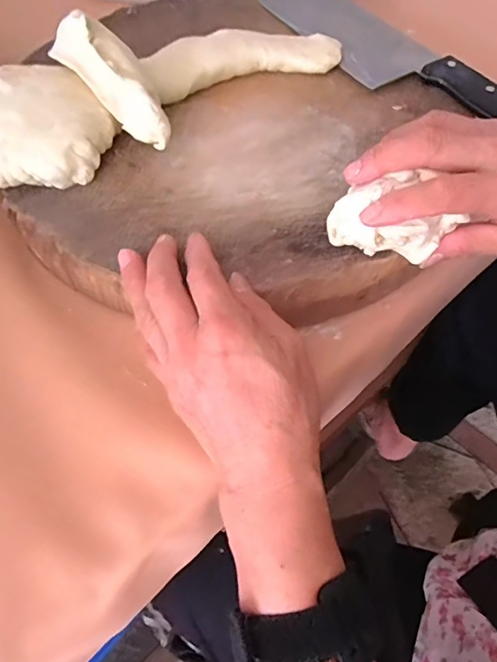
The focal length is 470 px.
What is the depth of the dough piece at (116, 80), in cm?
31.3
